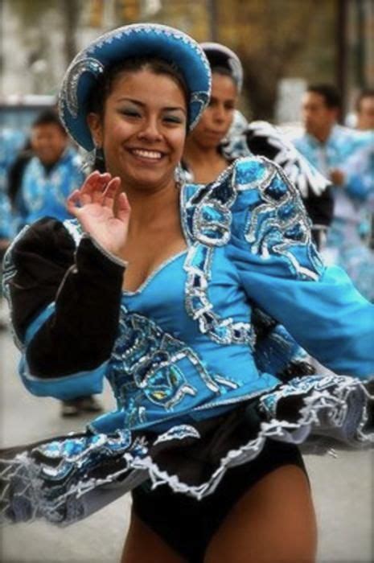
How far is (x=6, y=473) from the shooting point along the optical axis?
5097mm

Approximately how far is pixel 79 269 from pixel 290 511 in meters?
0.65

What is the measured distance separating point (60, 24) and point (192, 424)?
35.5 m

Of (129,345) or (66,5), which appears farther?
(66,5)

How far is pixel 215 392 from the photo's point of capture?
5138 mm

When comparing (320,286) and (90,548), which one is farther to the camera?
(90,548)

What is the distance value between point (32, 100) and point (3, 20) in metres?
13.6

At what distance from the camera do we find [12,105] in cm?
2636

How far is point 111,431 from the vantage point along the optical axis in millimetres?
5332

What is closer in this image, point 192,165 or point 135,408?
point 135,408

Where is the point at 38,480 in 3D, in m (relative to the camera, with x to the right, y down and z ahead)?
(-0.31, 0.41, 5.06)

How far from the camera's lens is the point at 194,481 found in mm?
4911

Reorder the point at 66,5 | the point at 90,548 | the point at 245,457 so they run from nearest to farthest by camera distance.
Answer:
the point at 245,457 → the point at 90,548 → the point at 66,5

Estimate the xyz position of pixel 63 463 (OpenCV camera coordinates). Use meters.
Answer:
(-0.26, 0.38, 5.08)

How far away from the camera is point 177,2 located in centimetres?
3369

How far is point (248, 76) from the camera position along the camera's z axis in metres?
42.4

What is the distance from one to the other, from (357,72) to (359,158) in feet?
69.5

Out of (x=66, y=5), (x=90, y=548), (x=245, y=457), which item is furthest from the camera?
(x=66, y=5)

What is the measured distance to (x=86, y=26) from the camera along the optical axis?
3404 centimetres

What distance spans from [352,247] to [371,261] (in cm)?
15

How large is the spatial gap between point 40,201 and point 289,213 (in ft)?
36.5

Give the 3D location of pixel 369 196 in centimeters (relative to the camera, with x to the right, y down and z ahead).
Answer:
(115, -53, 1545)

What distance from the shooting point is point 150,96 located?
530 cm
